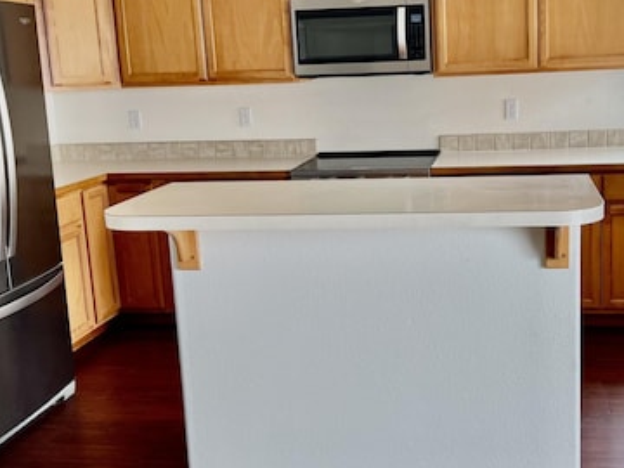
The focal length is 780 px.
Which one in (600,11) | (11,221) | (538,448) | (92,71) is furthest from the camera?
(92,71)

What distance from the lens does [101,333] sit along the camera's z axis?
171 inches

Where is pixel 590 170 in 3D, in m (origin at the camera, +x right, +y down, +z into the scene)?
(1.35, -0.31, 3.63)

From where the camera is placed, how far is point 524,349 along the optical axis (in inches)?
89.3

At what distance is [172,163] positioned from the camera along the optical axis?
14.8 feet

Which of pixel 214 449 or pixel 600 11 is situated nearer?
pixel 214 449

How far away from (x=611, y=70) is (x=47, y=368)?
122 inches

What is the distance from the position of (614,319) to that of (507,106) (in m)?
1.30

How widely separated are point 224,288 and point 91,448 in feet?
3.43

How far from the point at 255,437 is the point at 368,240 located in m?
0.76

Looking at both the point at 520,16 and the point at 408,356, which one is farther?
the point at 520,16

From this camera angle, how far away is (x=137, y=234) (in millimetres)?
4278

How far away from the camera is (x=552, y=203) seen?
6.83 ft

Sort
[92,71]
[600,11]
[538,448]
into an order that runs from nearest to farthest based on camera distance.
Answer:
[538,448]
[600,11]
[92,71]

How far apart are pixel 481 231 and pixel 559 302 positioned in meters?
0.31

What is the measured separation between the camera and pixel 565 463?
2.30 m

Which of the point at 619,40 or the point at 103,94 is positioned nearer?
the point at 619,40

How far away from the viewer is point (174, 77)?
4308mm

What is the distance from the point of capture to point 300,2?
3962 mm

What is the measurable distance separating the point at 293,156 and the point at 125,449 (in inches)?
80.8

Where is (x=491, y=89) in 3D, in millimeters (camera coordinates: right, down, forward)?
(1000, -808, 4230)

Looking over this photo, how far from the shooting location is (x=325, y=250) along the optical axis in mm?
2358

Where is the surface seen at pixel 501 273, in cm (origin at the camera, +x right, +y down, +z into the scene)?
(56, 12, 224)
